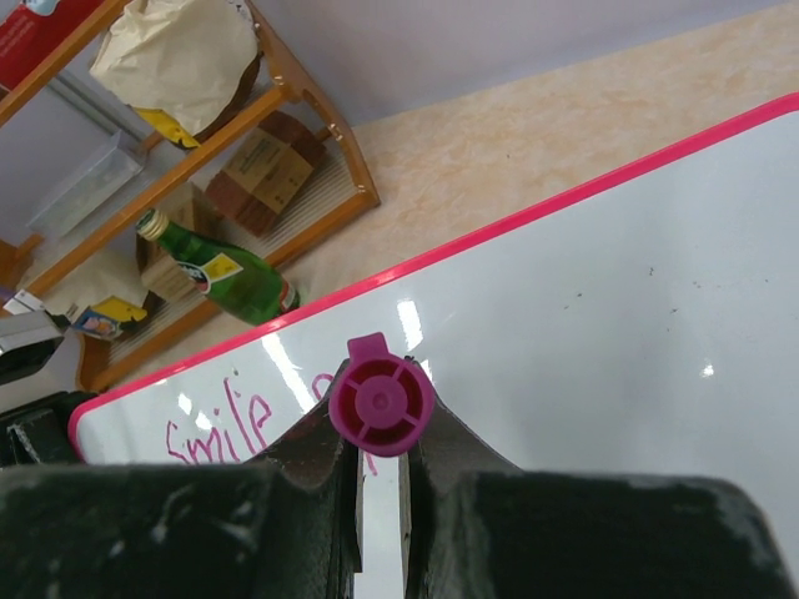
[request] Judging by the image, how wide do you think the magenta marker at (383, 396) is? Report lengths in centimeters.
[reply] Width-wise, the magenta marker at (383, 396) comes in at 1.6 centimeters.
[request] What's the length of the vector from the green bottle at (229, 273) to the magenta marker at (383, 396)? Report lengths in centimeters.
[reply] A straight line from the green bottle at (229, 273) to the magenta marker at (383, 396) would be 44.2 centimeters long.
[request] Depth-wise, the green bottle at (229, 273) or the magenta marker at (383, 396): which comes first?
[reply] From the camera's viewpoint, the closer of the green bottle at (229, 273) and the magenta marker at (383, 396) is the magenta marker.
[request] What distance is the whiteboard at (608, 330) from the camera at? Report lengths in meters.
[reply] In this image, the depth of the whiteboard at (608, 330) is roughly 0.192 meters.
